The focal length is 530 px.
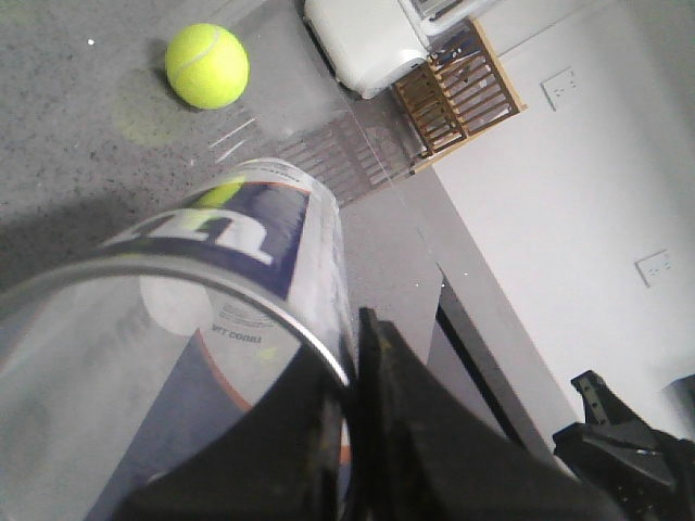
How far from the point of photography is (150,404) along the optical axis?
0.15 meters

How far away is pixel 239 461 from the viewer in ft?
0.21

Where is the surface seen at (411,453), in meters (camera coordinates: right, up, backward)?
(0.008, -0.028, -0.070)

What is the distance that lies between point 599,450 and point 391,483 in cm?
31.1

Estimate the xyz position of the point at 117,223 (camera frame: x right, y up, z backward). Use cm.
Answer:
(-13.7, 0.8, -31.9)

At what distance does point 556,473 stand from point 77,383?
12.3 cm

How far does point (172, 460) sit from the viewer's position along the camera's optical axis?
143mm

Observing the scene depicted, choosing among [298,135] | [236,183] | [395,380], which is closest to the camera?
[395,380]

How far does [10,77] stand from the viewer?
0.30 meters

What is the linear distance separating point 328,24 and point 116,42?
0.63 meters

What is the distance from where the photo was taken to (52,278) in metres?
0.09

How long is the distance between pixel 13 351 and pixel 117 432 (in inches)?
1.49

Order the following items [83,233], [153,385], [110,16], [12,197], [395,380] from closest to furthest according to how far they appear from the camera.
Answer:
1. [395,380]
2. [153,385]
3. [12,197]
4. [83,233]
5. [110,16]

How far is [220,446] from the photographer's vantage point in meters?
0.07

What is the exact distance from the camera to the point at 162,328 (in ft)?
0.55

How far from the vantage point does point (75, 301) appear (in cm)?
13.6

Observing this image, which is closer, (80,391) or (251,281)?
(251,281)

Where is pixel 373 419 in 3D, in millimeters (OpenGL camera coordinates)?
(4, -31, -91)

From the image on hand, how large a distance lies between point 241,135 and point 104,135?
189 mm

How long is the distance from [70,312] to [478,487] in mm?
113

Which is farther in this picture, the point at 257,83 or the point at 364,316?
the point at 257,83

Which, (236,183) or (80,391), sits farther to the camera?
(236,183)

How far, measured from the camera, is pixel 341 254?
7.83 inches
